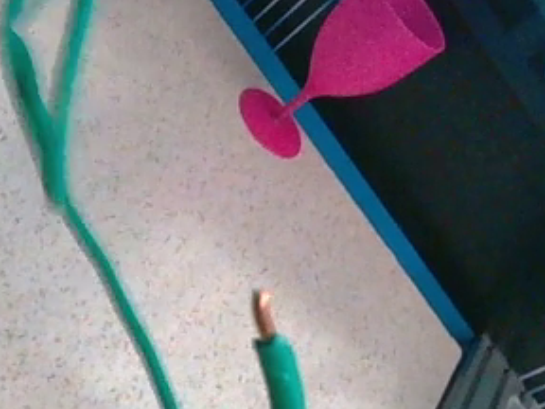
**Question:** Say the depth of the point at [180, 241]. I need it in m. Digits only.
**Answer:** 0.516

**Question:** Give me the range from the camera to the point at [48, 391]. I need it in m. Digits only.
**Answer:** 0.388

**Question:** Please compute the straight-line distance between the point at [299, 213] and the point at [430, 269]. I need it in m. Digits only.
**Answer:** 0.202

